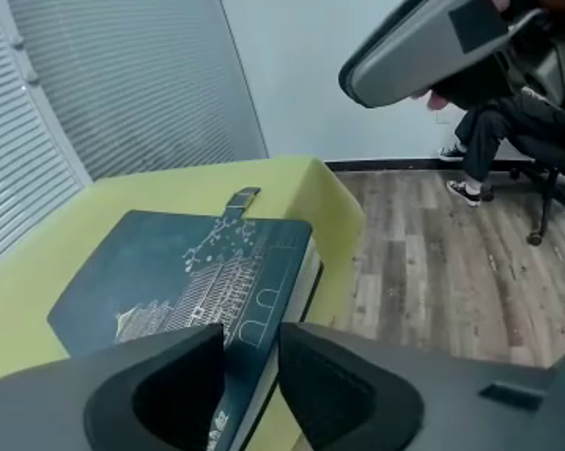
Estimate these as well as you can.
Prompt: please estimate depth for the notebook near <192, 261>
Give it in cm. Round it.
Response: Around 14 centimeters

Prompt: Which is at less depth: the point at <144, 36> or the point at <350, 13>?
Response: The point at <144, 36>

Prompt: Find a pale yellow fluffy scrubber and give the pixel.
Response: No pale yellow fluffy scrubber in view

